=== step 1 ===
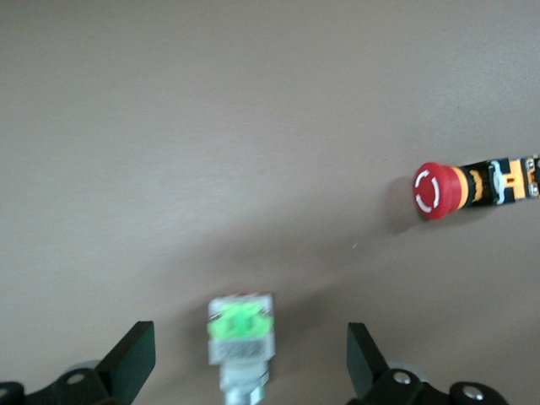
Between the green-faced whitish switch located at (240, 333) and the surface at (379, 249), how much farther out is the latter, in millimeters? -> Around 35 mm, I think.
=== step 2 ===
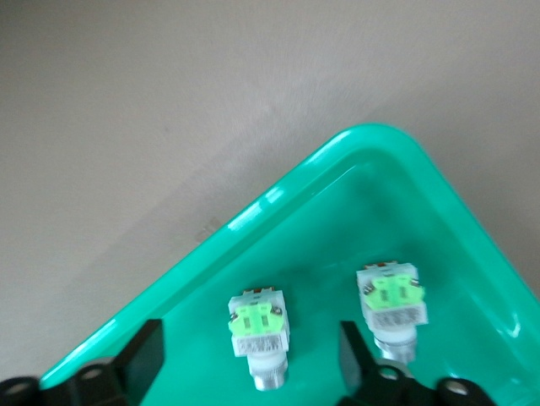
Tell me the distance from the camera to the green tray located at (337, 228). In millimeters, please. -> The camera is 228 mm from the green tray located at (337, 228).
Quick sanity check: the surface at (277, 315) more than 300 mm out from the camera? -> No.
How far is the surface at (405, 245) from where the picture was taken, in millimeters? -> 227 mm.
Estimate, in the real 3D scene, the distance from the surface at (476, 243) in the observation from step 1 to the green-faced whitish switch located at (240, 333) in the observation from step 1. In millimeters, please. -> Somewhere around 183 mm.
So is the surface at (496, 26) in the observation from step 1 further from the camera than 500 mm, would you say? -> No.
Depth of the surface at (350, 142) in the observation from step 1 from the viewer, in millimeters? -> Depth: 236 mm.
